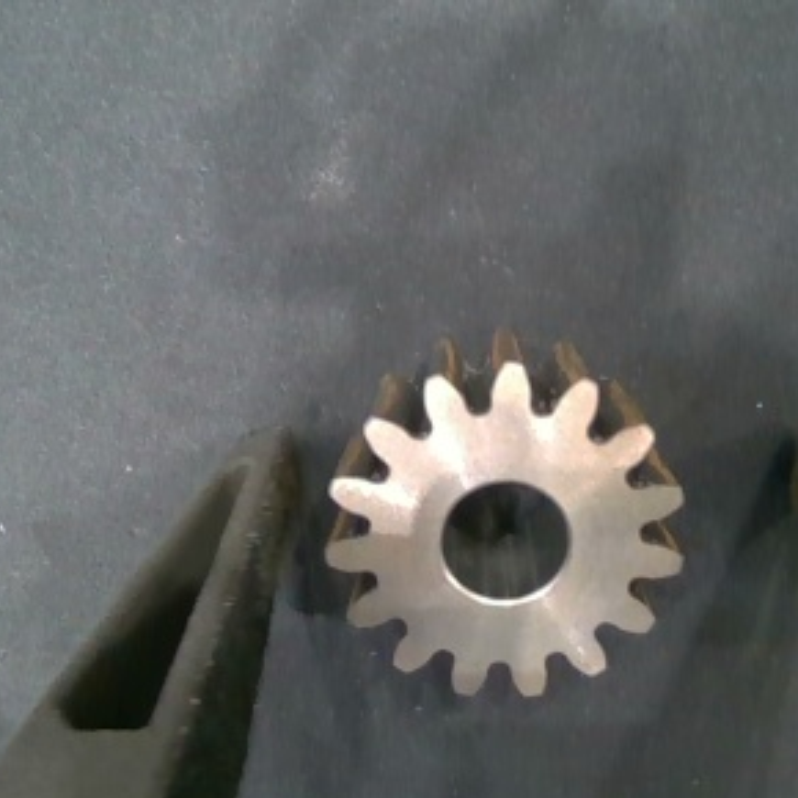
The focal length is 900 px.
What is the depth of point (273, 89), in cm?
11.0
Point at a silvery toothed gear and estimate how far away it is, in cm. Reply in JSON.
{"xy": [524, 524], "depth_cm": 12.7}
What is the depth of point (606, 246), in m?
0.12
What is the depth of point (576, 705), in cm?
14.0
